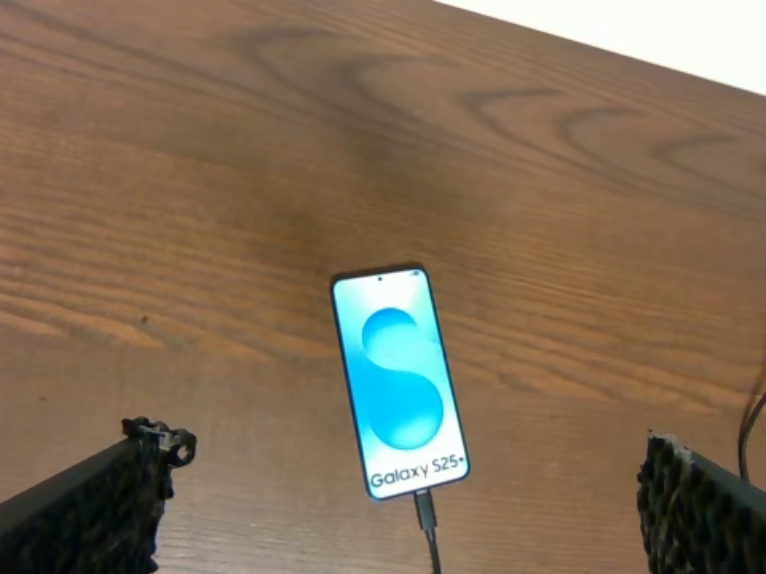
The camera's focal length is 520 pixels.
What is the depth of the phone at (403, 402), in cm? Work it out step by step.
Actual span ≈ 16.0 cm
Endpoints: (377, 269), (420, 488)
Span in the image = √((420 - 377)² + (488 - 269)²) = 223 px
Distance from the camera = focal length · actual span / span in the image = 520 · 16.0 / 223 = 37.3 cm
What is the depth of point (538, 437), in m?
0.399
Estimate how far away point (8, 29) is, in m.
0.381
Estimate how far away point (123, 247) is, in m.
0.360
